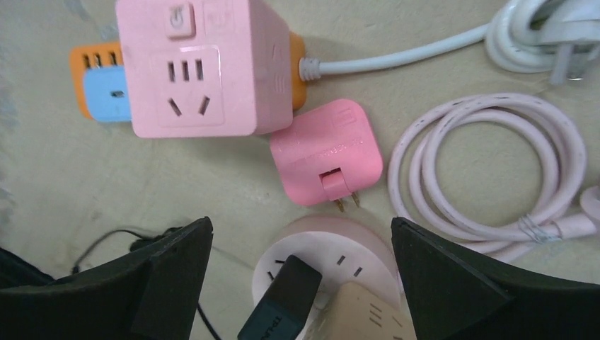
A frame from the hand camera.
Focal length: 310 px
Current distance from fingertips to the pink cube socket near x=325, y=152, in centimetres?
About 5.7 cm
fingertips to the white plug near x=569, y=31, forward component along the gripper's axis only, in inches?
About 2.2 in
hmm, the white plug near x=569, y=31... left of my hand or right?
Right
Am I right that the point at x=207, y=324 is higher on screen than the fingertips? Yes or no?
No
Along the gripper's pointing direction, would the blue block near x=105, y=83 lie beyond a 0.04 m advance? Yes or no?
Yes
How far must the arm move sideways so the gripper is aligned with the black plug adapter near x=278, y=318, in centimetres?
1.2 cm to the left
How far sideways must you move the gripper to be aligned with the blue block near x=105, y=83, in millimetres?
101 mm to the left
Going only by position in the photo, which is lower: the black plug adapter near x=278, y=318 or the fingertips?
The black plug adapter near x=278, y=318
